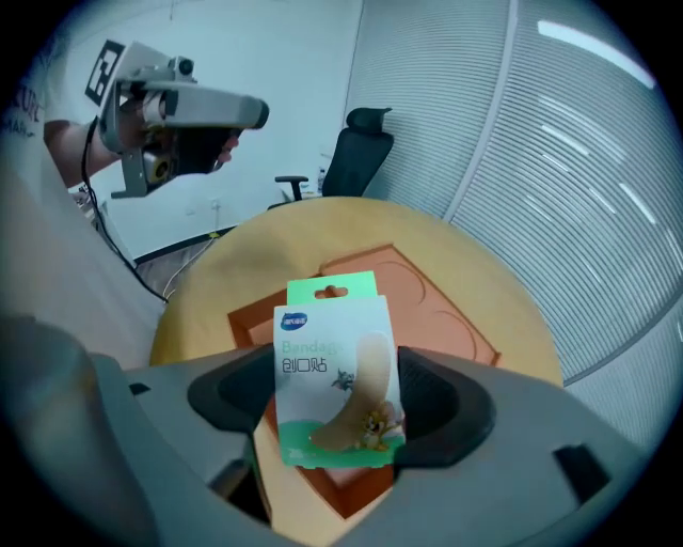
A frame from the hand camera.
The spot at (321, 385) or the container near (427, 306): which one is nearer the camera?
the spot at (321, 385)
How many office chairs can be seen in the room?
There is one office chair.
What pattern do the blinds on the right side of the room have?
Thin horizontal lines
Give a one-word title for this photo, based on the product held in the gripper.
Bandages
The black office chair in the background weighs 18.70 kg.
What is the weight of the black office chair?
18.70 kg
